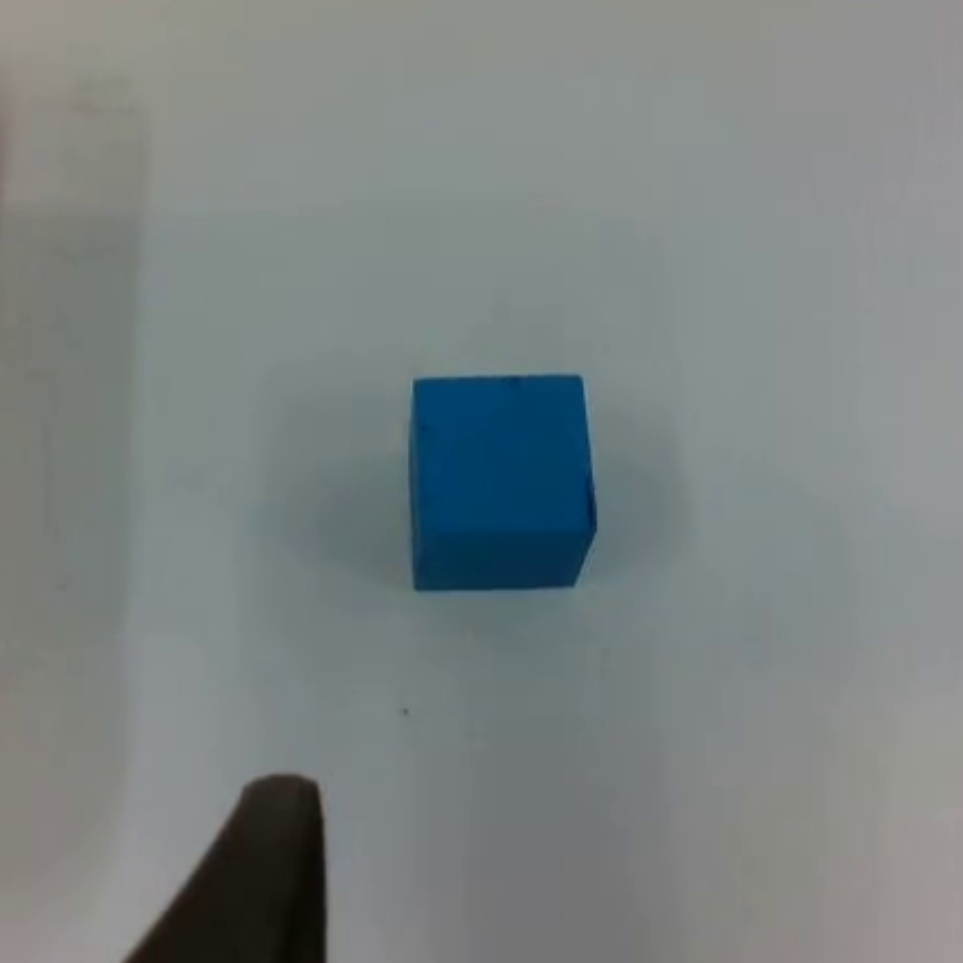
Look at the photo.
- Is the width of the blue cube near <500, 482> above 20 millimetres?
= yes
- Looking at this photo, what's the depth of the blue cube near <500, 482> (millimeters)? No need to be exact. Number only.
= 376
